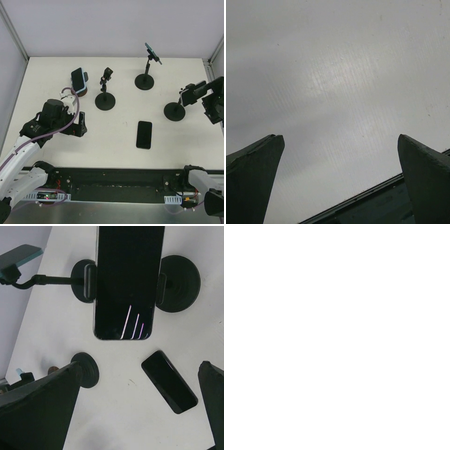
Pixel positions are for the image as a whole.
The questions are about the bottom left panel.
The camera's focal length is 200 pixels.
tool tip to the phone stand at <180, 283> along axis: 25.2 cm.
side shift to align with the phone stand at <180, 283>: Right: 7.5 cm.
